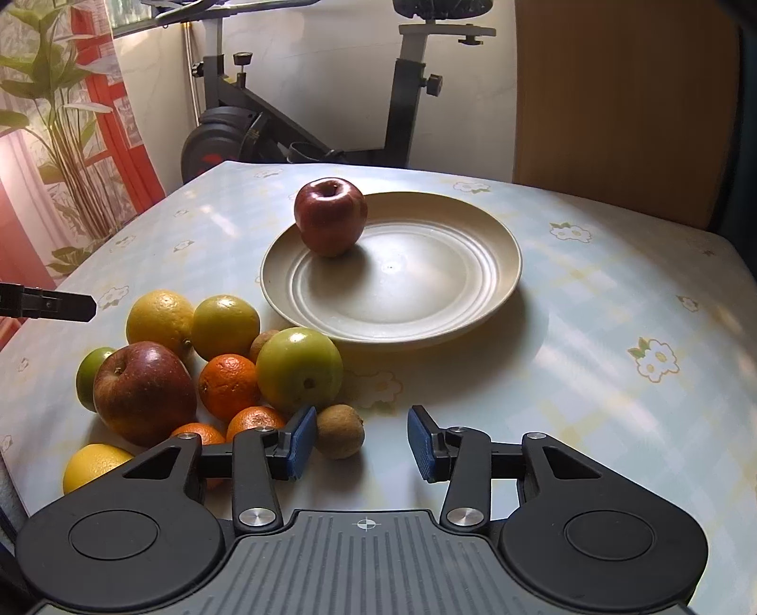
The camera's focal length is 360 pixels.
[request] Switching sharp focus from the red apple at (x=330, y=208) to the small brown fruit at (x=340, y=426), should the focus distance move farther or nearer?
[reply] nearer
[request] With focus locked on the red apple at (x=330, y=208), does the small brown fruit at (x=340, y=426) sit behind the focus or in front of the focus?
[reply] in front of the focus
